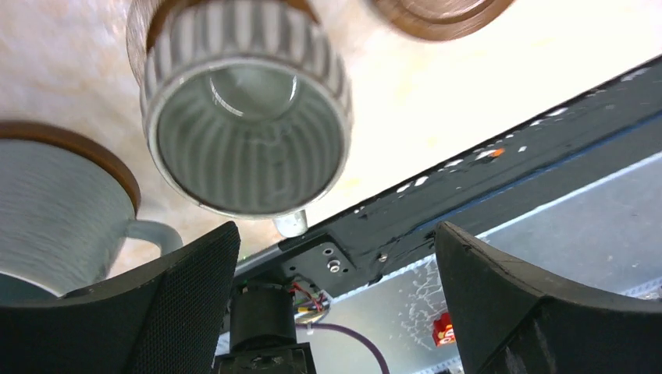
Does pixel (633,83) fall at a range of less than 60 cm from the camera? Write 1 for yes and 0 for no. 1
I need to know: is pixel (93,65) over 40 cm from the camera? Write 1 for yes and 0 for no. 0
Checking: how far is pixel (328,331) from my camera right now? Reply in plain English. About 44.6 cm from the camera.
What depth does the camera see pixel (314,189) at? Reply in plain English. Maybe 17.0 cm.
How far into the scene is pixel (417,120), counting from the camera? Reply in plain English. Close to 25.9 cm.
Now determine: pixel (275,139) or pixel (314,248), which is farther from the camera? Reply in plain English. Looks like pixel (314,248).
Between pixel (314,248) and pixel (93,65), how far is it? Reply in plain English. Around 22.0 cm, point to point.
